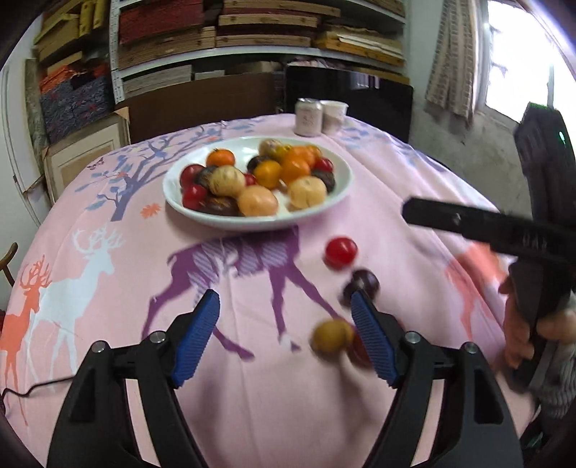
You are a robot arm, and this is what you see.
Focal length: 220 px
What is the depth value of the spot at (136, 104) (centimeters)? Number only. 80.8
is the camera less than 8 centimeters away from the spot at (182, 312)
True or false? false
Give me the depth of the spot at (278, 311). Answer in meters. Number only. 0.171
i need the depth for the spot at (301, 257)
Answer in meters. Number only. 0.215
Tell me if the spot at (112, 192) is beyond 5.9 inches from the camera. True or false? true
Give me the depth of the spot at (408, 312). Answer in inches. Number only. 6.5
